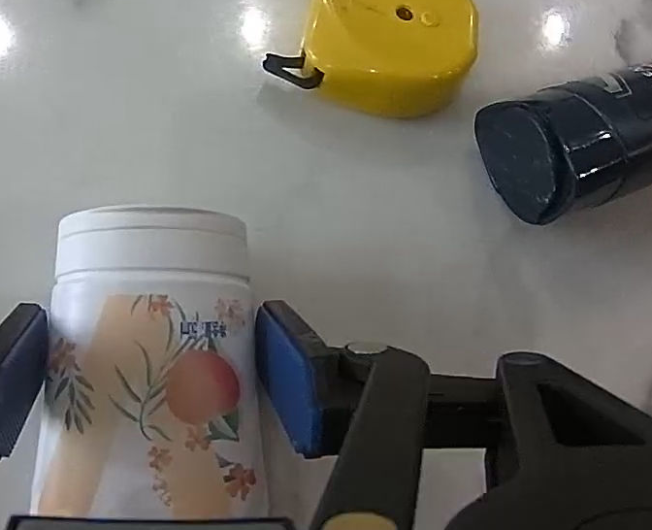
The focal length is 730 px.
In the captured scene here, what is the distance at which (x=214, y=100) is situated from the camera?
0.19 m

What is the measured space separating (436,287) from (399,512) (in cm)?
11.7

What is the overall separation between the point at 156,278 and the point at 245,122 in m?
0.07

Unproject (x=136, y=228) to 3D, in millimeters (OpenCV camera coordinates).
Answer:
(-36, -7, 135)

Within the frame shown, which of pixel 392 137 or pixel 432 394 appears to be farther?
pixel 392 137

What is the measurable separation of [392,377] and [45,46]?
0.467ft

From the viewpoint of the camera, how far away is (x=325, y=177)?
0.19 m

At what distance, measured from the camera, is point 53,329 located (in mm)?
130

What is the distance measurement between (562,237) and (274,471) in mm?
101

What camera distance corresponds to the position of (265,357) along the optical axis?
13.8cm

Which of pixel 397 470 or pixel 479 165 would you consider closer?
pixel 397 470

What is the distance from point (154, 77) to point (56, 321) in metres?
0.09

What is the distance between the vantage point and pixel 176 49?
0.19 m

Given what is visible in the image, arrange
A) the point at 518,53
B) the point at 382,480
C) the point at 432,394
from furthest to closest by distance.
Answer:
the point at 518,53 → the point at 432,394 → the point at 382,480

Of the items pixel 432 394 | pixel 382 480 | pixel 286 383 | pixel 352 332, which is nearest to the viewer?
pixel 382 480

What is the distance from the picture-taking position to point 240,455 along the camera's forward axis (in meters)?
0.13

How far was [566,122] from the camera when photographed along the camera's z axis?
6.66 inches

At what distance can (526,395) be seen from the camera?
0.302 feet

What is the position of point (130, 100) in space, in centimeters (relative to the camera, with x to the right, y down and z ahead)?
(-5.1, -4.3, 18.4)

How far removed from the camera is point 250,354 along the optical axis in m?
0.14

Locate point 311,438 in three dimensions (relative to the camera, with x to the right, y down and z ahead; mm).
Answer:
(-1, 27, 109)

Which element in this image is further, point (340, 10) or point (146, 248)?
point (340, 10)
